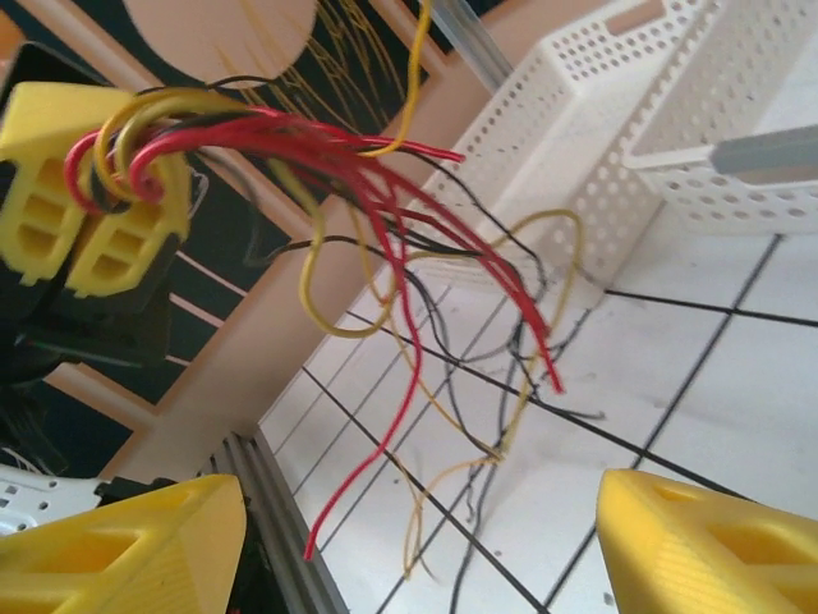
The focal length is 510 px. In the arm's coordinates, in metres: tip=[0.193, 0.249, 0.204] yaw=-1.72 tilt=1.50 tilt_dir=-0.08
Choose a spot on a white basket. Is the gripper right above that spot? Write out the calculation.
White basket: pixel (745, 82)
Spot straight below the gripper: below the picture
Gap right in the picture: about 0.198 m
Gap up in the picture: about 0.337 m
Picture right, in the arm's axes = (cos(yaw), sin(yaw)) = (cos(-1.72), sin(-1.72)) = (-0.149, -0.989)
Picture up, in the arm's axes = (-sin(yaw), cos(yaw)) = (0.989, -0.149)
Move = gap right * picture right + gap up * picture up = 0.198 * (-0.149, -0.989) + 0.337 * (0.989, -0.149) = (0.304, -0.246) m
New position = tip + move = (0.193, 0.249) + (0.304, -0.246) = (0.497, 0.003) m
Distance to move = sqrt(0.304^2 + (-0.246)^2) = 0.391 m
Lined up (within 0.02 m)? 0.391 >= 0.02, so no
